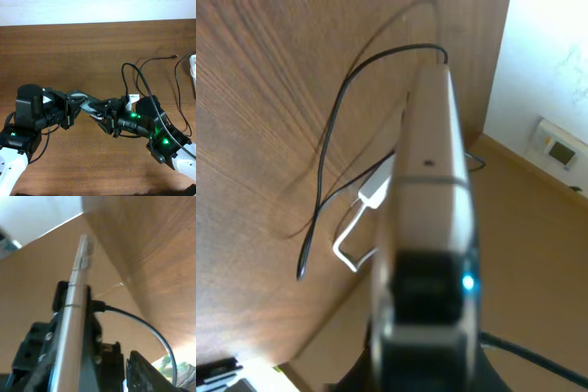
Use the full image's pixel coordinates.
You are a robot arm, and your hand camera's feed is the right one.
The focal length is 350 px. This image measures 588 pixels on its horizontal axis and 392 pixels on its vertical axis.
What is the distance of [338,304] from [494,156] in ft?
1.920

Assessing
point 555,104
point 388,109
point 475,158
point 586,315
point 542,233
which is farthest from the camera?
point 475,158

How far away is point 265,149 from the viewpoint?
344 millimetres

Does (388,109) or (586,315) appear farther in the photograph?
(586,315)

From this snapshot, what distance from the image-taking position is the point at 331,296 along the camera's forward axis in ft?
2.681

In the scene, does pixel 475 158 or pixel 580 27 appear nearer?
pixel 580 27

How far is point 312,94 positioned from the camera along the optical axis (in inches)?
13.64

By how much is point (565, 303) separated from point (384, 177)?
1.888 ft

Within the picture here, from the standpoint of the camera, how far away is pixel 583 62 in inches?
22.88

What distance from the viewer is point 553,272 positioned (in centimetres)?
84.8

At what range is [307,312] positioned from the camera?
0.753 m

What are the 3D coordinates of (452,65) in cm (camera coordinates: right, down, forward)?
(9.8, -21.0, 56.3)

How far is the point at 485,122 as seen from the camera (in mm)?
975

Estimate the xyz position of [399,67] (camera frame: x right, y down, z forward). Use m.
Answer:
(0.010, -0.159, 0.441)

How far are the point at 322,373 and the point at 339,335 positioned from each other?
95 mm

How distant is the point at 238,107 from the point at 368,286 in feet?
2.381

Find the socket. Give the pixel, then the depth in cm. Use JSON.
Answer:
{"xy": [371, 194], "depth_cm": 57.2}

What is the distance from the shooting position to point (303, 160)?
402 millimetres
